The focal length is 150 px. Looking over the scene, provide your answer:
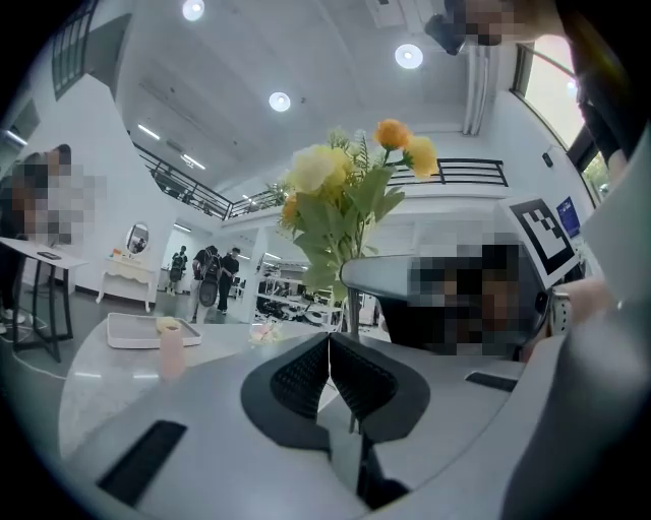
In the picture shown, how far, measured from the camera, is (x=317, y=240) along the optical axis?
0.167 metres

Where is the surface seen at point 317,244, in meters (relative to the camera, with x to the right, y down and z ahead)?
(-0.011, -0.017, 0.169)

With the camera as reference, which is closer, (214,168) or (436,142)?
(436,142)

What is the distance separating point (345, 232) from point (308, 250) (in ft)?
0.155

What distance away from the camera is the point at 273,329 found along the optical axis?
0.499 meters

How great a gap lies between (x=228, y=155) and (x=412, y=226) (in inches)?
277.13

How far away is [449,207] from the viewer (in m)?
1.892

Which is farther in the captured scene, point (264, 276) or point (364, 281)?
point (264, 276)

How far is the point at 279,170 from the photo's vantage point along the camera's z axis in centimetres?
498.9

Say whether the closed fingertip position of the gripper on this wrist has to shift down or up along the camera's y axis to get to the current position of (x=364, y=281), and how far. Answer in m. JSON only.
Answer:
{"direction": "up", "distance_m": 0.035}

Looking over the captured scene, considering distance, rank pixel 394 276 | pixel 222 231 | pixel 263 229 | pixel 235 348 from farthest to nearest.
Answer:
pixel 222 231, pixel 263 229, pixel 235 348, pixel 394 276

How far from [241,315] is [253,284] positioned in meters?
0.769

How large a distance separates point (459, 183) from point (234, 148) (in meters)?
7.013

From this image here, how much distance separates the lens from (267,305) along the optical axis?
3.057m

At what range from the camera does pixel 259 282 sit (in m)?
3.402

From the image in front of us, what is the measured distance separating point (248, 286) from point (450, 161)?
4926 mm

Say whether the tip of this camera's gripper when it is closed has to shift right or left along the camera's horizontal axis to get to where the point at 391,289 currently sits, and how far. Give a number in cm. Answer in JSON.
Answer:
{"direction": "right", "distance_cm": 4.1}

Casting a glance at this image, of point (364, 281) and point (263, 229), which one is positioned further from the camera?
point (263, 229)

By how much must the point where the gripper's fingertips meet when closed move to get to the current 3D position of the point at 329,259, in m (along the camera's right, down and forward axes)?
(-0.006, -0.053, 0.062)

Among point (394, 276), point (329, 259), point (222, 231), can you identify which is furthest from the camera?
point (222, 231)

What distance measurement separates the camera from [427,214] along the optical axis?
2.093 meters

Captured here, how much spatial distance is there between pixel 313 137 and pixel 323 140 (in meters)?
0.343

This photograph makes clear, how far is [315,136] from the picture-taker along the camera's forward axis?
3.824 m

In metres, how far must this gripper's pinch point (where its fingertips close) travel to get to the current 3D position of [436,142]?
4.587

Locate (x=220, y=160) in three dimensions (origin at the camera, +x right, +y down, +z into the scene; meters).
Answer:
(-4.492, -4.137, 5.024)

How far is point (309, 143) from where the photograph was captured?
13.246 feet

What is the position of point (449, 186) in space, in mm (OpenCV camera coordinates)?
(1887, -1136, 1889)
